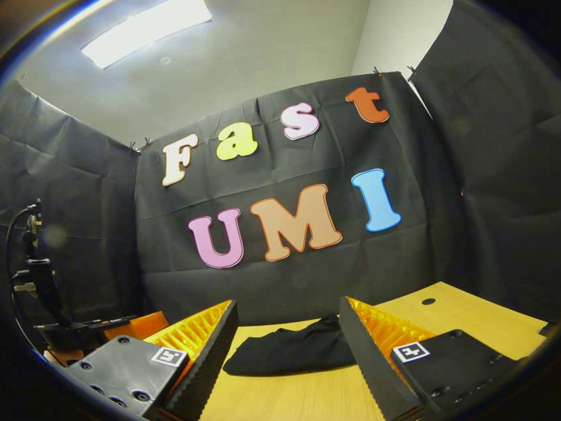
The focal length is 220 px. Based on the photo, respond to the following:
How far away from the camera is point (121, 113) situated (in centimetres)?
178.8

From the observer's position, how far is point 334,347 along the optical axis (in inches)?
19.16

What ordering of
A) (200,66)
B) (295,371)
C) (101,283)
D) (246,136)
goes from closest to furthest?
(295,371), (101,283), (246,136), (200,66)

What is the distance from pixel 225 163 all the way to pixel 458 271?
1367 mm

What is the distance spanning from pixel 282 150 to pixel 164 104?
190.8 centimetres

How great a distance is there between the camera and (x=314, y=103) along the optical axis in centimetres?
108.9

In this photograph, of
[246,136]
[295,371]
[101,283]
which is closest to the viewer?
[295,371]

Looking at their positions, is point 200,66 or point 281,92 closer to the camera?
point 281,92

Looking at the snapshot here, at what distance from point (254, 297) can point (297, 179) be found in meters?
0.666

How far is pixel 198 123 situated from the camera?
120.4 cm

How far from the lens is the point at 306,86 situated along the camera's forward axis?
1.124 m

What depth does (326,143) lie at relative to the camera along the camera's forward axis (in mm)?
1035

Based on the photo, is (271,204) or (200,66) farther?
(200,66)

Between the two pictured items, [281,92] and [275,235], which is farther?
[281,92]

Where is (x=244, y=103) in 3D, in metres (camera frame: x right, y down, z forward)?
(-0.212, -0.736, 1.169)

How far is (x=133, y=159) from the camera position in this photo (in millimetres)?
1123

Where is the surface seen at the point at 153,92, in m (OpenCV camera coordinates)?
(-1.383, -1.504, 1.769)

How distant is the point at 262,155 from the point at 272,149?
0.210 feet

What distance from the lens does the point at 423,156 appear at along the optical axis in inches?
36.25

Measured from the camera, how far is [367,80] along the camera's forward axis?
3.537ft

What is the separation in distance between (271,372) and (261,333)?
35.6 centimetres

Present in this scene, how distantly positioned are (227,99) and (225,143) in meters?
1.418

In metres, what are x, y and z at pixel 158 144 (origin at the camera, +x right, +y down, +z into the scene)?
(-0.805, -0.508, 1.228)
